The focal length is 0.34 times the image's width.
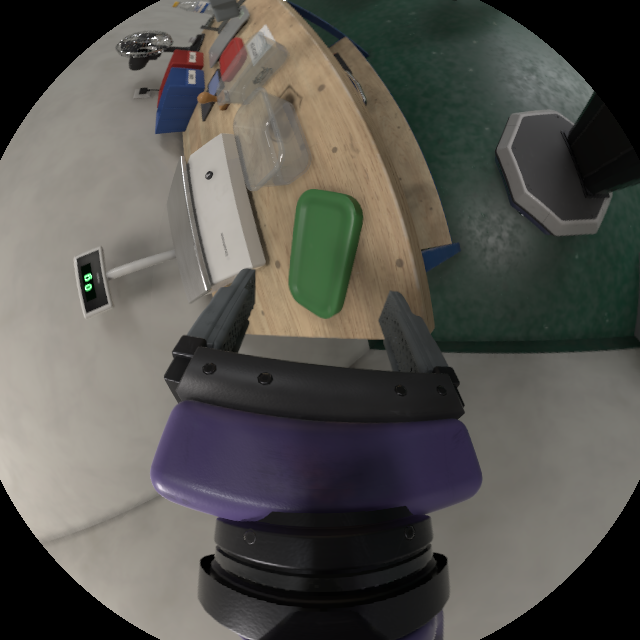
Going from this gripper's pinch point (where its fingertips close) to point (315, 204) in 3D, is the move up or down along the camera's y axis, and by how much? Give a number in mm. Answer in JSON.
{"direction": "up", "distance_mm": 126}

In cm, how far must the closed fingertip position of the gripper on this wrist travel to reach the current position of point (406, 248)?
11.5

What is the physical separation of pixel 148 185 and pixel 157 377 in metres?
0.66

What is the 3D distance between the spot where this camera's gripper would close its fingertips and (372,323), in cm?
13.2

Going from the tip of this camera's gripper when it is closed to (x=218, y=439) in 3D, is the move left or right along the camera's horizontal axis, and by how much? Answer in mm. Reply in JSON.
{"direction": "left", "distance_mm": 25}

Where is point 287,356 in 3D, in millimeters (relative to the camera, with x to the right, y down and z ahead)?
(-136, 152, 884)

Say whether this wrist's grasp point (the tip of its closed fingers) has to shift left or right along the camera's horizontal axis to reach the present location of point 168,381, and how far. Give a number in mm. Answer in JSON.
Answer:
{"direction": "left", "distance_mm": 56}

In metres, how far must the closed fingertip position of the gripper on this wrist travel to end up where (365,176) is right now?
0.15

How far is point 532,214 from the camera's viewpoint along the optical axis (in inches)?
17.06

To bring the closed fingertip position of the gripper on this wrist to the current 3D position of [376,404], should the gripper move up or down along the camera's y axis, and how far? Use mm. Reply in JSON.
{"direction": "down", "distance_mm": 42}

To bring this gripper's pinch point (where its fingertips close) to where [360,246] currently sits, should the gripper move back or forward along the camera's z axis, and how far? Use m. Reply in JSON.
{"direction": "forward", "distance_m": 0.085}

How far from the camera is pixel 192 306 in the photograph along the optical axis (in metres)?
0.62

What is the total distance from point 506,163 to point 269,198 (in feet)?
2.73

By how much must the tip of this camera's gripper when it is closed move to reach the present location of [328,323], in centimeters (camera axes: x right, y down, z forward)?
(1.2, 2.2, 16.8)

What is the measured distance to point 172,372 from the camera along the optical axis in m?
0.06

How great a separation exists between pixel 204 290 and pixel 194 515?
2.185 feet

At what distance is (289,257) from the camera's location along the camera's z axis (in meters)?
0.33

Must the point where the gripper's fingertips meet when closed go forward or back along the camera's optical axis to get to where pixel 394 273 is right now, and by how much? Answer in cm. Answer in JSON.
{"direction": "forward", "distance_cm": 6.8}

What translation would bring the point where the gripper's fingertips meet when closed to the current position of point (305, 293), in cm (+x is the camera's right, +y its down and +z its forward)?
(-2.2, -2.1, 16.0)

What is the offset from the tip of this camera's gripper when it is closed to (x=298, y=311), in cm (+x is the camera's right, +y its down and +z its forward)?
(-3.7, 0.3, 20.8)
